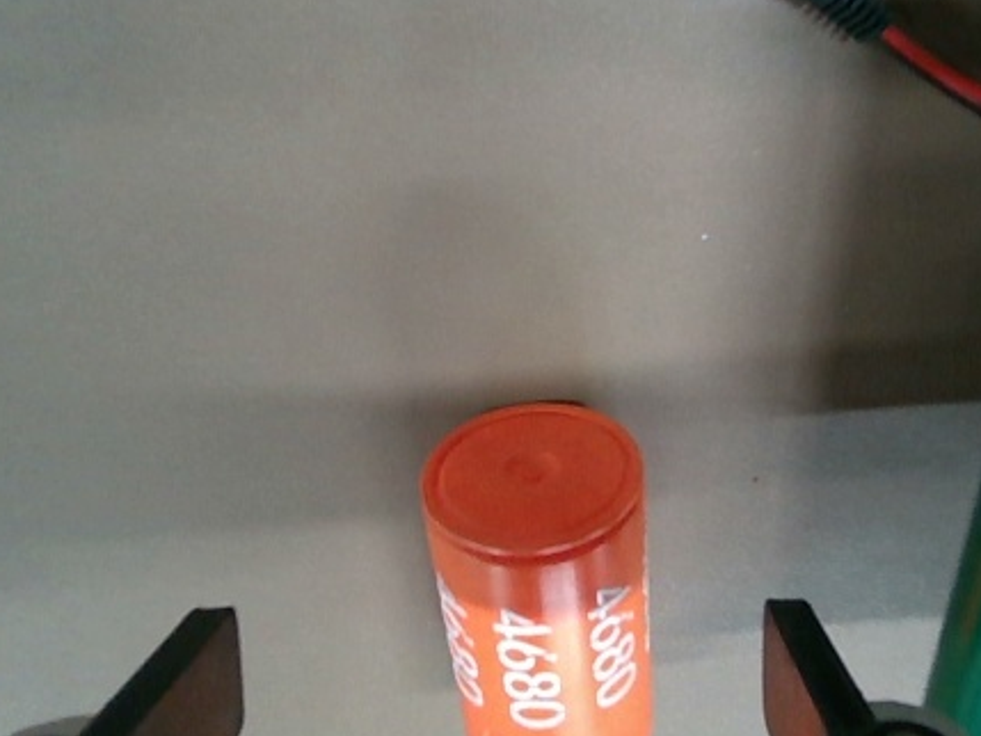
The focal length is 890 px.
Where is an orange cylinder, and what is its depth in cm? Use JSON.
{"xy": [533, 490], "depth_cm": 17.8}
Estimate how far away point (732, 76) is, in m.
0.171
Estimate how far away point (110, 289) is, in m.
0.178
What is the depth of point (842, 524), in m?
0.226
